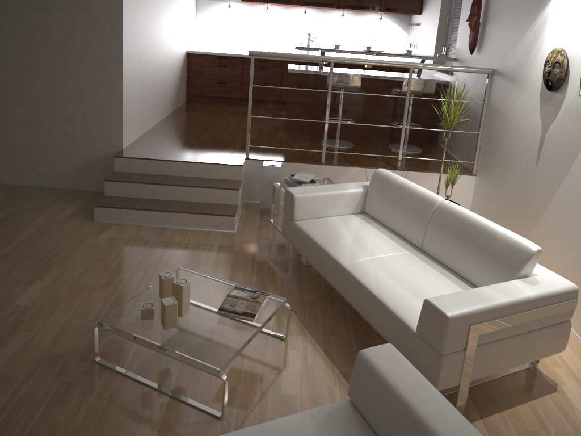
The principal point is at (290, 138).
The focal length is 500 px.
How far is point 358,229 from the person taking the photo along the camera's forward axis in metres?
3.50

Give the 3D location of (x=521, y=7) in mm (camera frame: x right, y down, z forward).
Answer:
(1964, -1110, 4220)

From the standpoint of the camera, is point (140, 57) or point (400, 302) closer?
point (400, 302)

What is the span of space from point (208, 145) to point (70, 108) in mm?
1395

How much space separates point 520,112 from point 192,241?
290 cm

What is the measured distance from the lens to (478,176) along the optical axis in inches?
192

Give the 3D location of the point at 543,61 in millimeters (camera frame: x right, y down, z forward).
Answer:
(1932, -586, 3789)

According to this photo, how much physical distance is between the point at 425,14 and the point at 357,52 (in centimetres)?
209

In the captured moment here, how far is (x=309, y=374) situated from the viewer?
2.60m

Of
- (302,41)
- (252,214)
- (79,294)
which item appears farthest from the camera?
(302,41)

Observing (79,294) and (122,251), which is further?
(122,251)

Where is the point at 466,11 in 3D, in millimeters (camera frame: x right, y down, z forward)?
(1965, -1419, 5561)

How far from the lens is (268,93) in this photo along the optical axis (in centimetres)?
774

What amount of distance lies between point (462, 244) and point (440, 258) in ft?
0.65

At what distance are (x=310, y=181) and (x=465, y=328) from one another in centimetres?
213

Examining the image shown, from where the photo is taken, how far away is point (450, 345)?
224 cm

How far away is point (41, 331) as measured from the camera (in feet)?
9.14

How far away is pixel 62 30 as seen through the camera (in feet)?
15.2

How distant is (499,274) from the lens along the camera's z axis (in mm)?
2700

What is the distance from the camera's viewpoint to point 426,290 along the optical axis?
9.02 feet

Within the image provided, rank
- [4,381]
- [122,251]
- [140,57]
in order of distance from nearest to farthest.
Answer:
[4,381]
[122,251]
[140,57]

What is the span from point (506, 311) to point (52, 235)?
3316 mm

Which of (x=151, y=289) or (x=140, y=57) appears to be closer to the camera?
(x=151, y=289)
